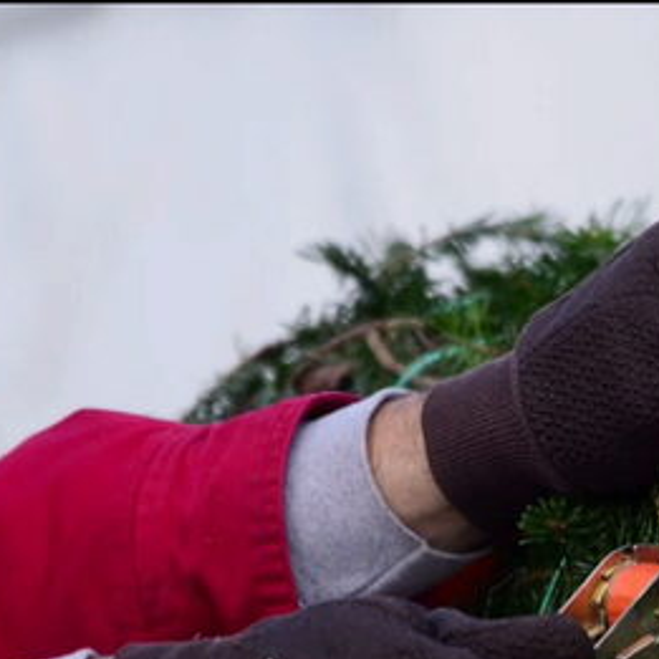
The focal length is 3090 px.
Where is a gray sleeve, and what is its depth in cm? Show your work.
Position in the image: (352, 516)
Opposite edges: (309, 422), (385, 592)
Span in pixels = sqrt((385 - 309)**2 + (592 - 422)**2) = 186 px
Actual span ~ 7.8 cm
Distance from the camera = focal length * actual span / span in pixels = 3090 * 7.8 / 186 = 129.6 cm
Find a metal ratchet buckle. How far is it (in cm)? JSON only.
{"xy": [652, 635], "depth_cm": 110.2}
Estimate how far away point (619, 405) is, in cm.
120.2
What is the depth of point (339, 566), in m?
1.311
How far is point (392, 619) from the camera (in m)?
1.078
